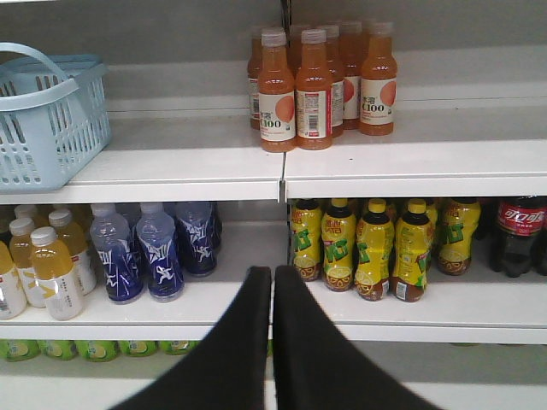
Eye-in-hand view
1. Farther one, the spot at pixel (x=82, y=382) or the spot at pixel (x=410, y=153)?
spot at pixel (x=82, y=382)
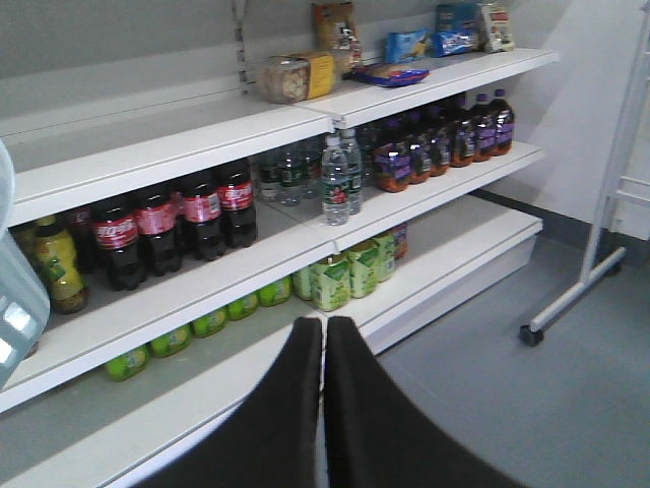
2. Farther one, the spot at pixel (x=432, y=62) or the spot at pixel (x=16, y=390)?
spot at pixel (x=432, y=62)
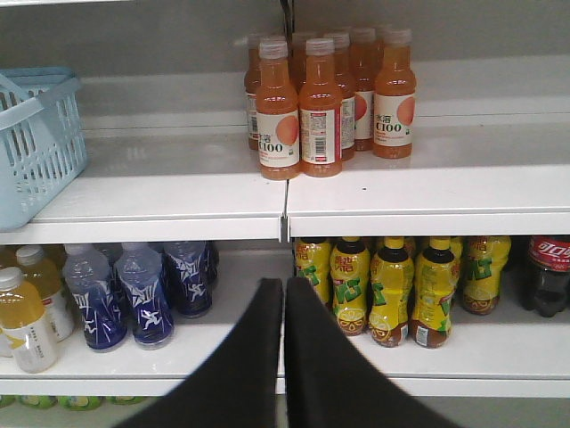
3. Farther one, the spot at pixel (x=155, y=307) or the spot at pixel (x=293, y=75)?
spot at pixel (x=155, y=307)
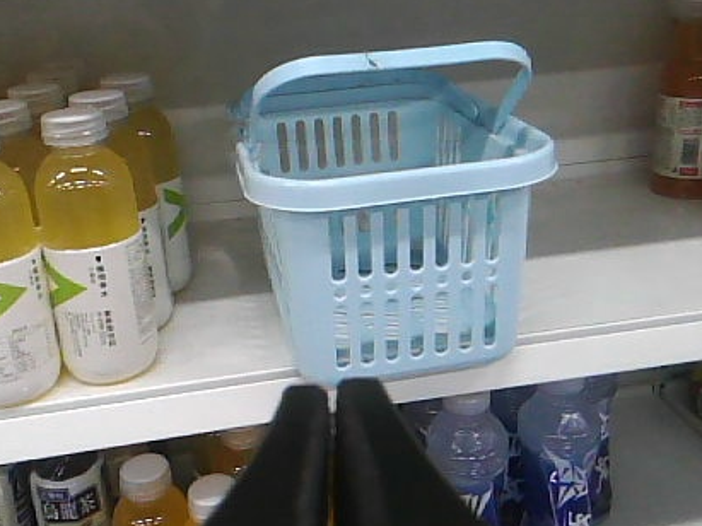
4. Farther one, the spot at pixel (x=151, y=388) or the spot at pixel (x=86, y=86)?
spot at pixel (x=86, y=86)
